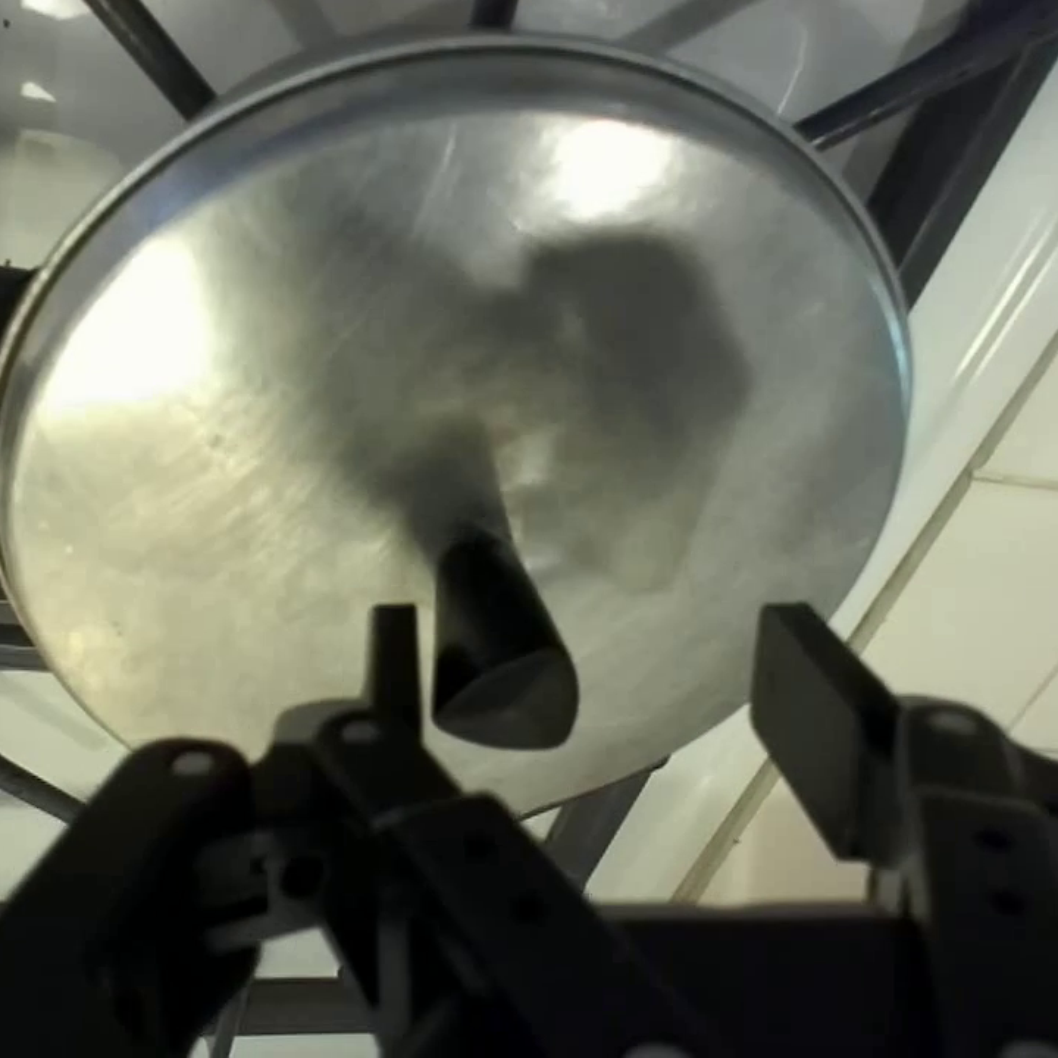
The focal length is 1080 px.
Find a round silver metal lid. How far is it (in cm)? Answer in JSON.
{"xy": [371, 420], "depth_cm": 16.6}
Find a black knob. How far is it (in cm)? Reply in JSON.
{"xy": [500, 645], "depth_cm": 15.7}
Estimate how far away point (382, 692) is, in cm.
13.5
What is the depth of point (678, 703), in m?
0.22
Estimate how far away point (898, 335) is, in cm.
17.2
